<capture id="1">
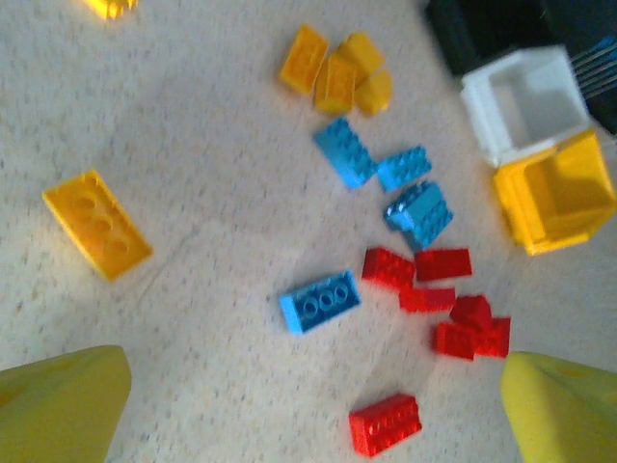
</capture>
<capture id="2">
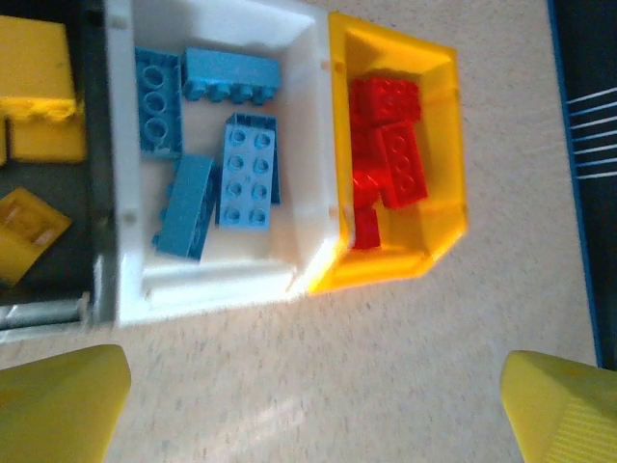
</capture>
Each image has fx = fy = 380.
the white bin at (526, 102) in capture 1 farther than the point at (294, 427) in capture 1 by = 0.286 m
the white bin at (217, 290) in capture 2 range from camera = 0.227 m
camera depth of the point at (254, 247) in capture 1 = 0.301 m
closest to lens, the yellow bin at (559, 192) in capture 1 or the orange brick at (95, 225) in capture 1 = The orange brick
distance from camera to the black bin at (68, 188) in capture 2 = 0.219 m
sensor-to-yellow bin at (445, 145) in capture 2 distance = 0.293 m
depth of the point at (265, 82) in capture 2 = 0.250 m
